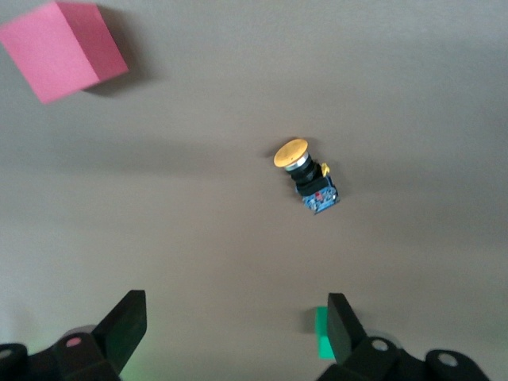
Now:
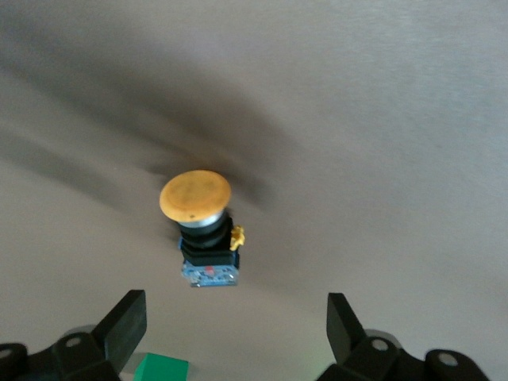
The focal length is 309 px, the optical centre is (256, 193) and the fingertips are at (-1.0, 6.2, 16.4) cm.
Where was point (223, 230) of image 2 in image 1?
[314, 164]
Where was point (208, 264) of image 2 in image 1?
[315, 191]
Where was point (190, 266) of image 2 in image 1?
[306, 197]
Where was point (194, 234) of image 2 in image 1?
[298, 173]
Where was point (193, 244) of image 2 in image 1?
[301, 180]
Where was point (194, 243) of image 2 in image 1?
[301, 179]
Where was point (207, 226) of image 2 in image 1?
[303, 164]
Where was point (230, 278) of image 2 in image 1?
[333, 196]
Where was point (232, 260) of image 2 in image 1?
[328, 182]
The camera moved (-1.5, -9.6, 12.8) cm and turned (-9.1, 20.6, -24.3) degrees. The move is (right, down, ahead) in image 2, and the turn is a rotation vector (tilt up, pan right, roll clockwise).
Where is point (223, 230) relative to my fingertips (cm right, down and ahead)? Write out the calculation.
In image 1: (314, 164)
Lens distortion: small
Corrected for the turn = (314, 164) rotated by (9.1, -20.6, 24.3) degrees = (222, 118)
Shift in y = 118 - 230 = -112 px
Pixels from centre = 118 - 193 = -75 px
Depth = (focal length * move down - pixels from centre * move ahead) / shift = (309 * (-9.6) - (-75) * 12.8) / (-112) = (-2966.4 - (-960)) / (-112) = -2006.4 / (-112) = 17.9 cm
Right of the camera = (x - centre x) * depth / focal length = (223 - 256) * 17.9 / 309 = -1.9 cm
Down from the camera = (y - centre y) * depth / focal length = (230 - 193) * 17.9 / 309 = 2.1 cm
From the fingertips = (right, down, depth) - fingertips = (-1.9, 2.1, 17.9) - (-1.0, 6.2, 16.4) = (-0.9, -4.1, 1.5) cm
Would the fingertips close on that exact spot? no
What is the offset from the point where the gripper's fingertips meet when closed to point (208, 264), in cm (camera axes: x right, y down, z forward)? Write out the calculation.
In image 1: (315, 191)
Lens distortion: small
Corrected for the turn = (315, 191) rotated by (9.1, -20.6, 24.3) degrees = (212, 144)
Shift in y = 144 - 264 = -120 px
Pixels from centre = 144 - 193 = -49 px
Depth = (focal length * move down - pixels from centre * move ahead) / shift = (309 * (-9.6) - (-49) * 12.8) / (-120) = (-2966.4 - (-627.2)) / (-120) = -2339.2 / (-120) = 19.5 cm
Right of the camera = (x - centre x) * depth / focal length = (208 - 256) * 19.5 / 309 = -3.0 cm
Down from the camera = (y - centre y) * depth / focal length = (264 - 193) * 19.5 / 309 = 4.5 cm
From the fingertips = (right, down, depth) - fingertips = (-3.0, 4.5, 19.5) - (-1.0, 6.2, 16.4) = (-2.0, -1.7, 3.1) cm
Would the fingertips close on that exact spot? no
